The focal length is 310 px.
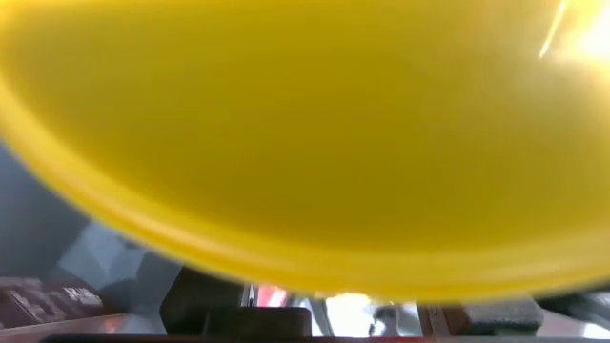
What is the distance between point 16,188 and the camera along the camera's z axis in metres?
0.226

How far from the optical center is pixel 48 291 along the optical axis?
0.162m

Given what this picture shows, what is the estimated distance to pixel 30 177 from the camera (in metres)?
0.230

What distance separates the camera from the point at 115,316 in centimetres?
19.1

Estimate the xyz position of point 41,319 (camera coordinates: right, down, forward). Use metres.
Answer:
(-0.117, 0.065, 0.137)

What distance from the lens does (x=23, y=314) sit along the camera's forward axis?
5.18 inches

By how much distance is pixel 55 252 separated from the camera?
214mm

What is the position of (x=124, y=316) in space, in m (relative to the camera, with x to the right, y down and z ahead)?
(-0.117, 0.093, 0.201)

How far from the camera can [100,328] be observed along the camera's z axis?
178mm

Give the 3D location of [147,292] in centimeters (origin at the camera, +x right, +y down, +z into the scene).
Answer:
(-10.8, 8.1, 21.1)

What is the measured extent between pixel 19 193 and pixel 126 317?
4.85 inches

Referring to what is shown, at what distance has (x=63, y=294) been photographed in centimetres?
16.8

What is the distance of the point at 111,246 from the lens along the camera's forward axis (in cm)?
21.9
